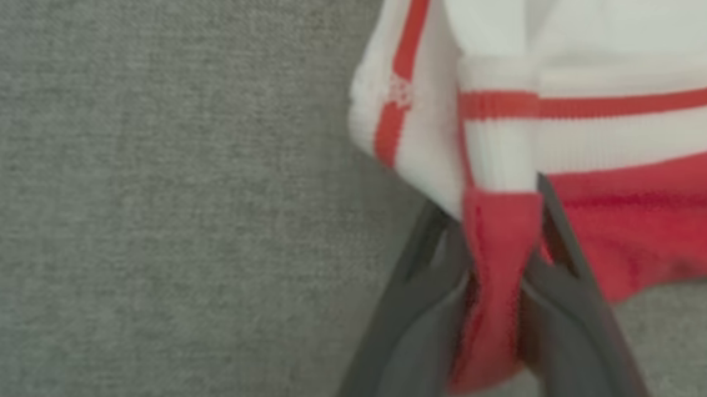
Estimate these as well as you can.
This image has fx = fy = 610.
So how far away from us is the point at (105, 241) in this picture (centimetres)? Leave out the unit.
12.0
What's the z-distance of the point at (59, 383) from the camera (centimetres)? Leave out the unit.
11.5
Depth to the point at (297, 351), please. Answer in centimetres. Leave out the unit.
11.5
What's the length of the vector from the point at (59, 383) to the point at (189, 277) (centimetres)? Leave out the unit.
2.7
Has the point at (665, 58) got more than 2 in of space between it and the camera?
Yes.
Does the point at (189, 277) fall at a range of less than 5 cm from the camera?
No.
